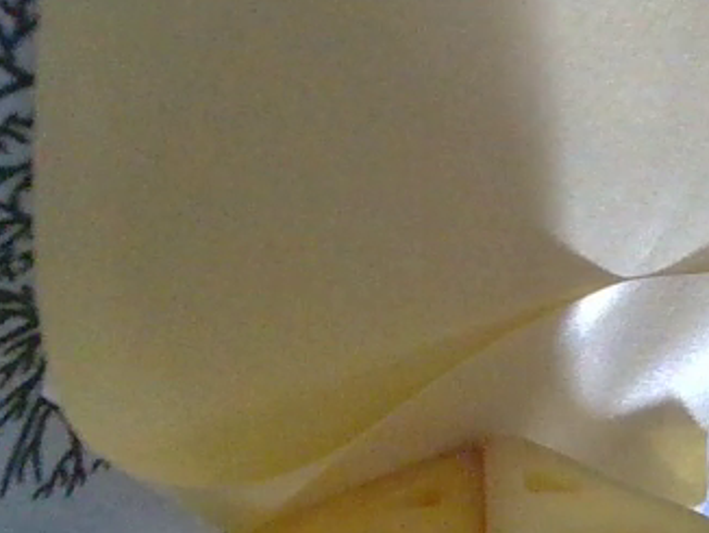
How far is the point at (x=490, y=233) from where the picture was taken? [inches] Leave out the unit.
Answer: 3.0
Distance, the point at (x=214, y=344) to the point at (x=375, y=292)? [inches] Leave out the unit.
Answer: 0.6
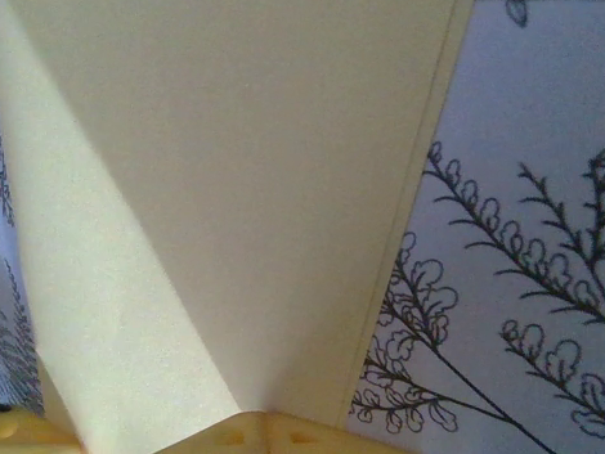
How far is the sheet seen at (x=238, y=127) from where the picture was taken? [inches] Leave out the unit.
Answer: 2.9
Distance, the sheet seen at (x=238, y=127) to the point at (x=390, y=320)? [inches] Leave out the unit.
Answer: 1.4
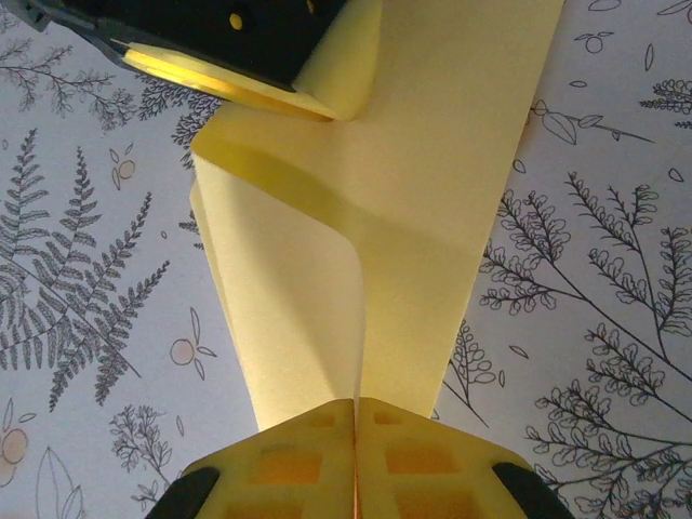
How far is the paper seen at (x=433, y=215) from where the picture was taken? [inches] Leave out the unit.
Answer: 4.7
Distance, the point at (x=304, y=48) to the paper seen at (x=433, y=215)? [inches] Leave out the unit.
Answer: 2.2
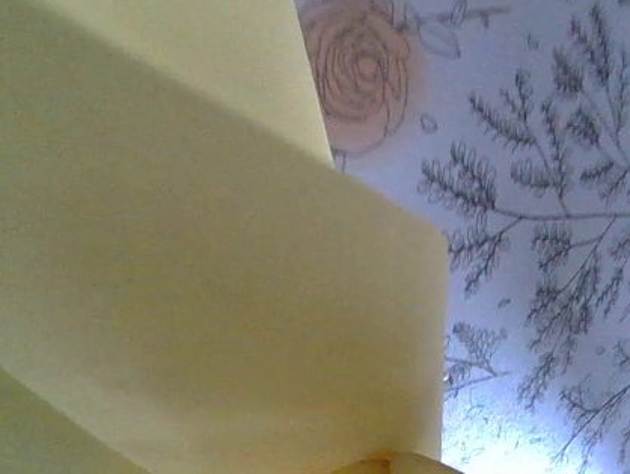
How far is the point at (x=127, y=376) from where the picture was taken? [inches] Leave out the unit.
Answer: 3.2
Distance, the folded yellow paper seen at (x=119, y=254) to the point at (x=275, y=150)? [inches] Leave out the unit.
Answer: 1.0
